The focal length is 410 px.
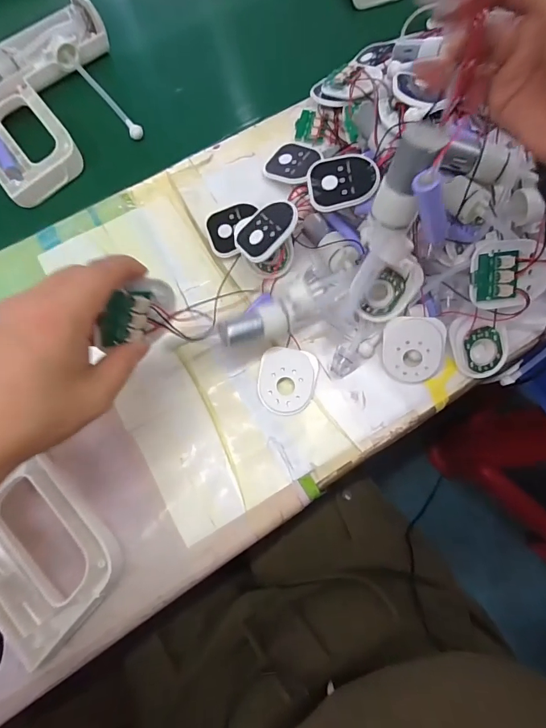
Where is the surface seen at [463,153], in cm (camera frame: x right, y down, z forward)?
(14.3, -15.9, 30.8)

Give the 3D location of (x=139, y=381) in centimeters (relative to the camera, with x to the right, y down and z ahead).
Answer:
(-11.5, 1.5, 35.3)

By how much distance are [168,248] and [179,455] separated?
19.6 centimetres

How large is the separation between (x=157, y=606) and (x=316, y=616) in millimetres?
140

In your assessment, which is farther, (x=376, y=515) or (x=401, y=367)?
(x=376, y=515)

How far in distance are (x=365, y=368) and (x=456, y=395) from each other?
8.2cm

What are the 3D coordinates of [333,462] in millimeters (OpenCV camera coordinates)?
(51, 82, 341)

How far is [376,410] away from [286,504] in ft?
0.36

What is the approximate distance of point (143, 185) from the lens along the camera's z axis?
419 mm

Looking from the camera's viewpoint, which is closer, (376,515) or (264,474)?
(264,474)

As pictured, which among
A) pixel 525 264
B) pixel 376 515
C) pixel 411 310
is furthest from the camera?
pixel 376 515

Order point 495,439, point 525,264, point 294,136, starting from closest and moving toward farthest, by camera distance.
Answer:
point 525,264 → point 294,136 → point 495,439

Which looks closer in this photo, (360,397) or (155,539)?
(155,539)

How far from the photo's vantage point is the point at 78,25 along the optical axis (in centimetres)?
46.1

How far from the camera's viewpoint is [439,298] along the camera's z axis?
0.37 metres

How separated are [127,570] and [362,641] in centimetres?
19.7

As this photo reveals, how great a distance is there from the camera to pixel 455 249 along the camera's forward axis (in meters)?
0.34

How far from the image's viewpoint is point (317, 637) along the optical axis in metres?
0.34

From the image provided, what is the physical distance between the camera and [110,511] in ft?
1.05

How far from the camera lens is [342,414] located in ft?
1.15

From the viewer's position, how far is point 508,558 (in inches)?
34.79

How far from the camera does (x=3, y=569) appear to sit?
295 mm

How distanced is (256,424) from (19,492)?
193 mm
